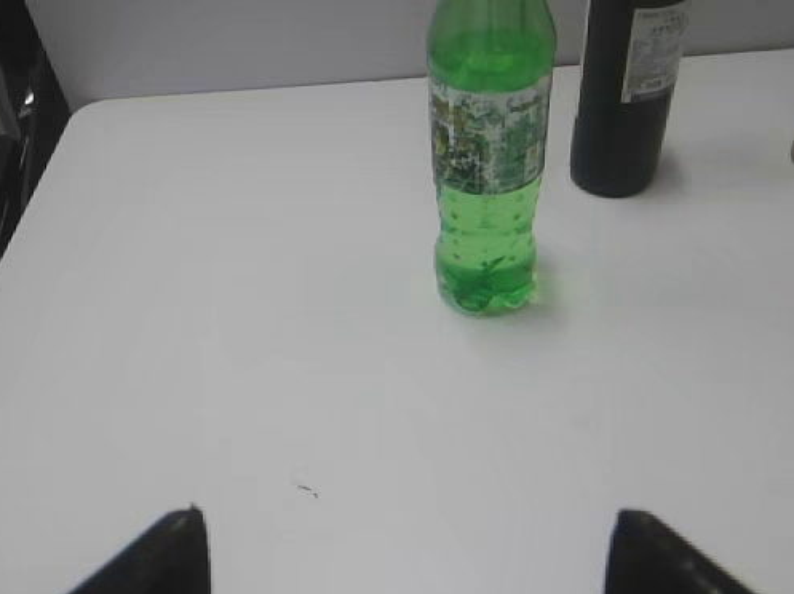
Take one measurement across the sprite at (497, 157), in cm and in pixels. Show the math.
True size: about 5.7 cm
Opposite edges: (432, 157), (543, 157)
Apparent size = 543 - 432 = 111 px
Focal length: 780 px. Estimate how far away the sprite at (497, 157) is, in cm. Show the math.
Distance from the camera = focal length * true size / apparent size = 780 * 5.7 / 111 = 40.1 cm
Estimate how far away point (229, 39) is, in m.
0.65
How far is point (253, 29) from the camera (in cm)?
64.3
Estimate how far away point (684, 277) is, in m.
0.50
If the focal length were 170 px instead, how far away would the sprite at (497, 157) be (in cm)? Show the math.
Distance from the camera = focal length * true size / apparent size = 170 * 5.7 / 111 = 8.7 cm
